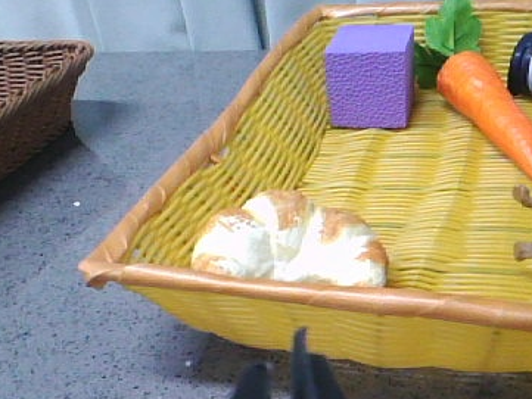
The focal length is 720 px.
As the crow flies, the purple block at (369, 58) to the basket at (460, 306) is 28.1 centimeters.
In this photo, of the purple block and the basket at (460, 306), the more distant one is the purple block.
To grasp the purple block, the gripper must open about 6.3 centimeters.
